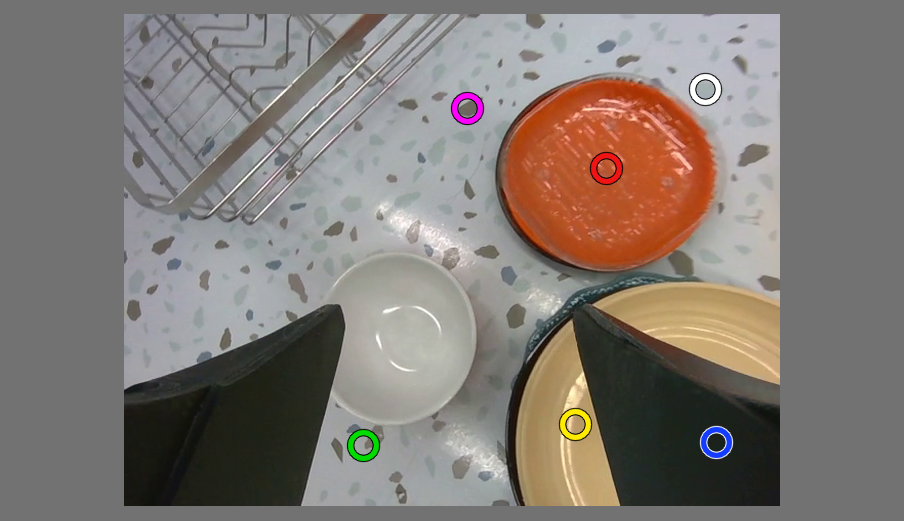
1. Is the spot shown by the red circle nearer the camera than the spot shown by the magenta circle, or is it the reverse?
spot shown by the red circle
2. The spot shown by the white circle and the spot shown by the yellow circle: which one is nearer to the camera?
spot shown by the yellow circle
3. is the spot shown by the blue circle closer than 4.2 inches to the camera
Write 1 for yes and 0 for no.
1
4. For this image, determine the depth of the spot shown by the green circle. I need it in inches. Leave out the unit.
12.5
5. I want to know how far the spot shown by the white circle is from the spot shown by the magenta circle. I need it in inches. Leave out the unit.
7.7
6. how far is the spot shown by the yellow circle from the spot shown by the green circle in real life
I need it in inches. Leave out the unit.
6.7
